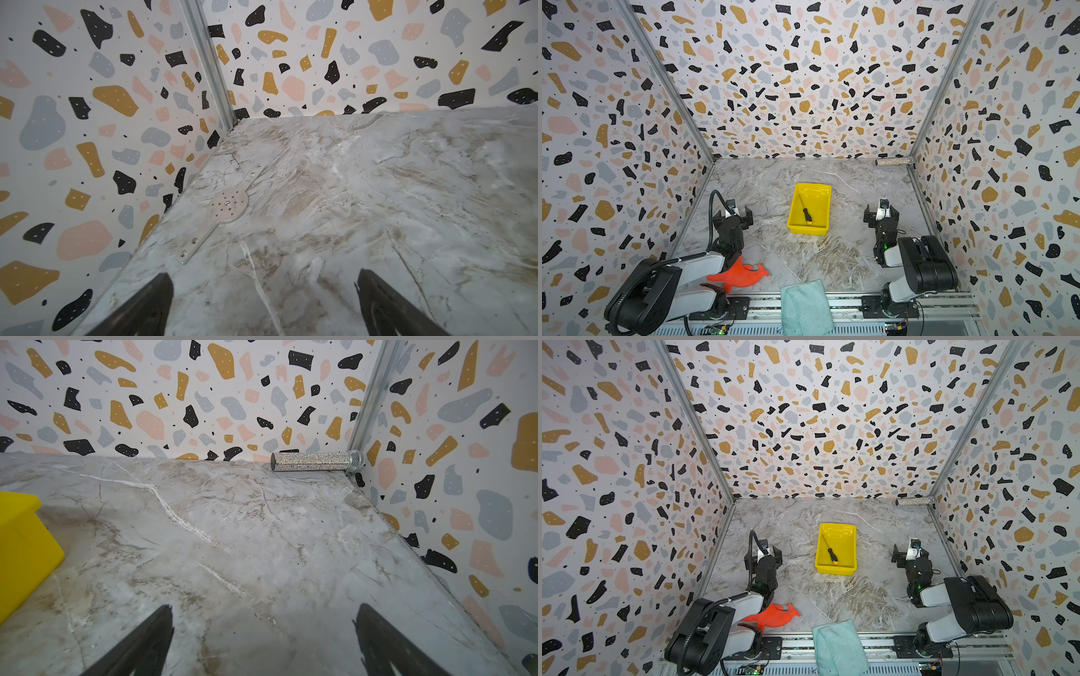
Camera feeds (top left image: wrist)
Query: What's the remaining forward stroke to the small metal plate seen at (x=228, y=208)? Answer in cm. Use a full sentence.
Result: The small metal plate seen at (x=228, y=208) lies ahead of the gripper tips, along the gripper axis, by 18.0 centimetres.
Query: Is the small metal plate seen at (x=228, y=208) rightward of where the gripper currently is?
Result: no
